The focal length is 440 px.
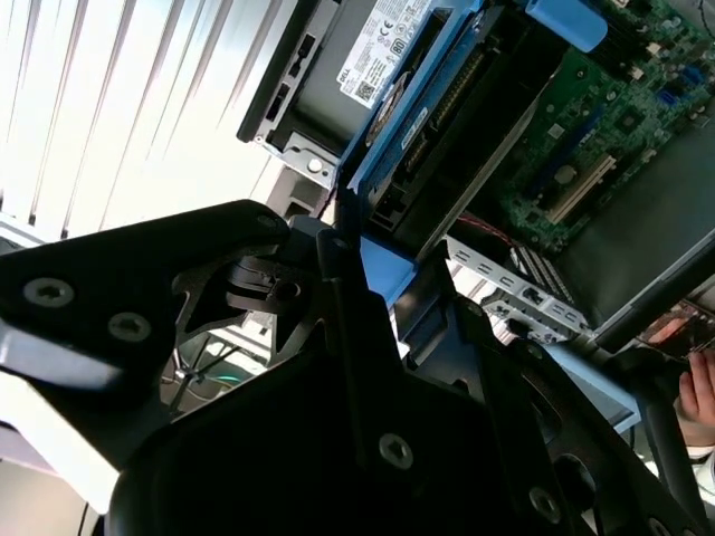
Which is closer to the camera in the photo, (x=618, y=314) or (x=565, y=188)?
(x=618, y=314)

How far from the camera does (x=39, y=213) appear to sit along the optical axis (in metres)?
0.53

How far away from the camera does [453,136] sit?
0.426 feet

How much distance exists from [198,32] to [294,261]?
40.5 cm

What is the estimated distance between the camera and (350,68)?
0.29 m

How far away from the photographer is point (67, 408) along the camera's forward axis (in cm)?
6.2

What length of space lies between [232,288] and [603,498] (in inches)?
3.64

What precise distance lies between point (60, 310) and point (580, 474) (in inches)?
4.16

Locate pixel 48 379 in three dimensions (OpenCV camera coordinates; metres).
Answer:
(-0.044, 0.016, 0.063)

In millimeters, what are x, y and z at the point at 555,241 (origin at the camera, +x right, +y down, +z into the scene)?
(227, -27, 499)

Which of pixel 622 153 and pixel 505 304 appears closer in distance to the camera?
pixel 505 304

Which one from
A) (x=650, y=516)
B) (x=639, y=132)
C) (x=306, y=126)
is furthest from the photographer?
(x=639, y=132)

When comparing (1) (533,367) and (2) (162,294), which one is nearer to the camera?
(2) (162,294)

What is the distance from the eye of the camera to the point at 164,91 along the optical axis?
17.67 inches

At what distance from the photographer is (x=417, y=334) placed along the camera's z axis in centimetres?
13.1

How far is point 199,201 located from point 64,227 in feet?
0.60

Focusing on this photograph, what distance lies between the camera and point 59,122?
1.544ft

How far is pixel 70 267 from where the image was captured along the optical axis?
7.1 centimetres

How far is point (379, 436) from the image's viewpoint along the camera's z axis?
6.8 centimetres

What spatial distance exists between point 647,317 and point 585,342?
0.823 feet

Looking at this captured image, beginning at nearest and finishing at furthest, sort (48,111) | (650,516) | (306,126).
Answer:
(650,516) → (306,126) → (48,111)

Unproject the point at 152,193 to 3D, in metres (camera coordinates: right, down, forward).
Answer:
(-0.236, -0.084, 0.510)

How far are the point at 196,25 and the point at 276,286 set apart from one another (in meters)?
0.41
